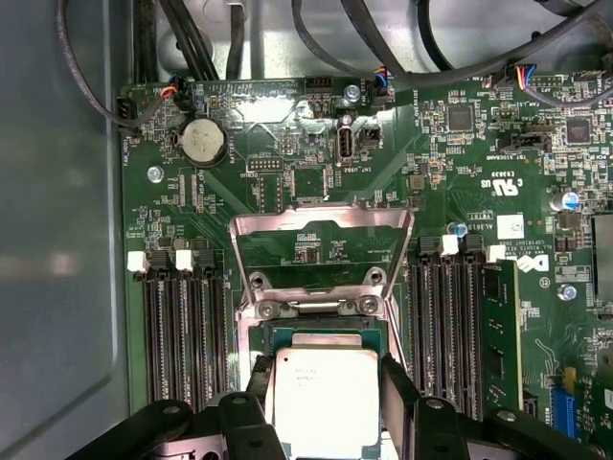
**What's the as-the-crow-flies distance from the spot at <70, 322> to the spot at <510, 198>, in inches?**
7.8

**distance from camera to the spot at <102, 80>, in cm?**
16.6

